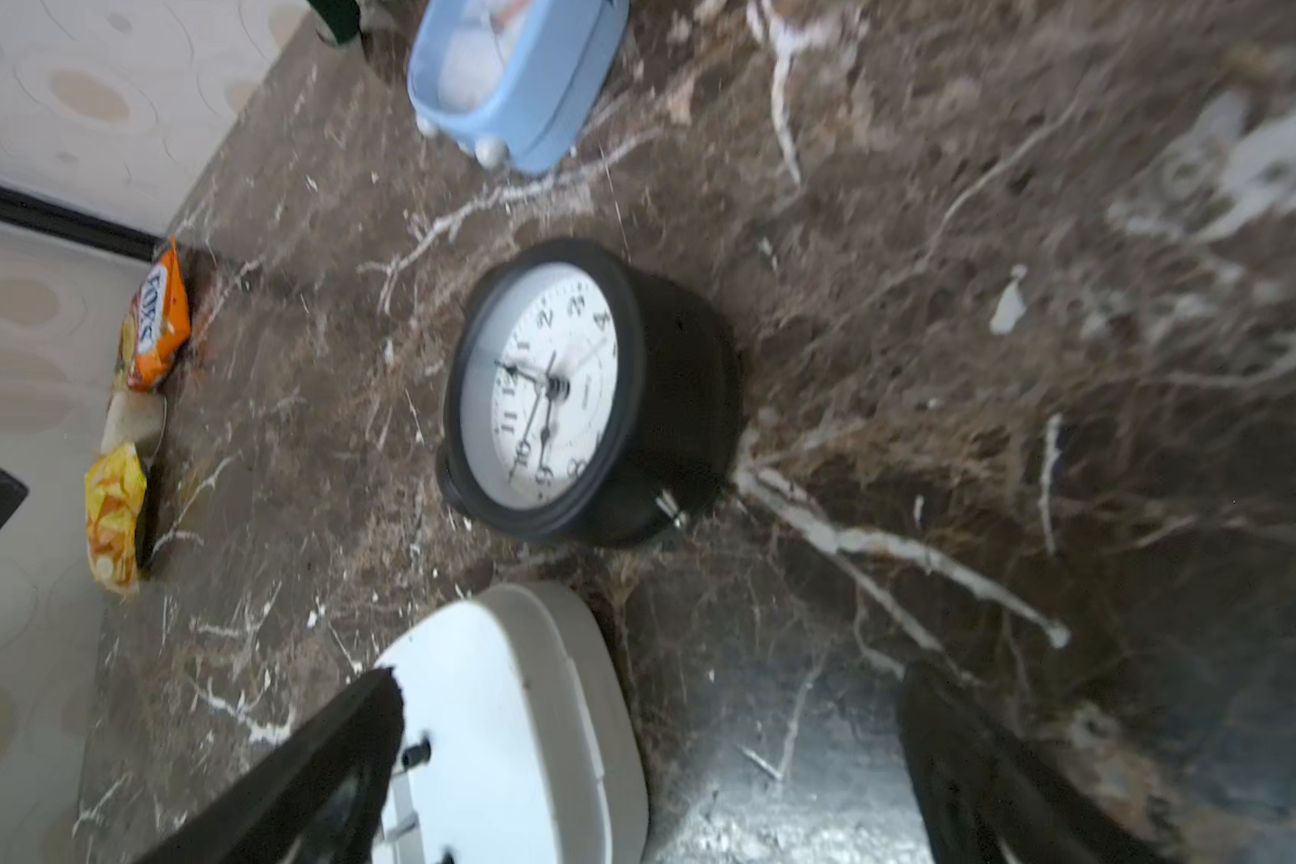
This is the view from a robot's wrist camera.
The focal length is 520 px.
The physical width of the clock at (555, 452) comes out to 9.4cm.
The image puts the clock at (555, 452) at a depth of 14.7cm.
